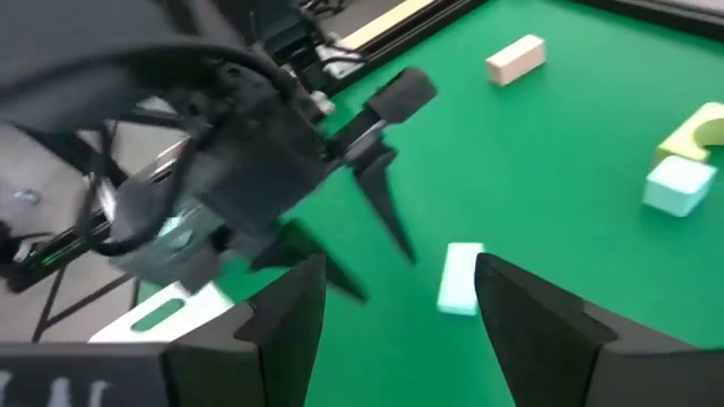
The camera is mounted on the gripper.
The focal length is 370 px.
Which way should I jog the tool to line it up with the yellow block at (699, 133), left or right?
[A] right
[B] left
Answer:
[A] right
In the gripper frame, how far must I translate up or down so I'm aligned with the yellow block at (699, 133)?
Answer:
up by 0.8 centimetres
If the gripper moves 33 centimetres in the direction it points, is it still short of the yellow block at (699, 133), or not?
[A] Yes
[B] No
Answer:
[B] No
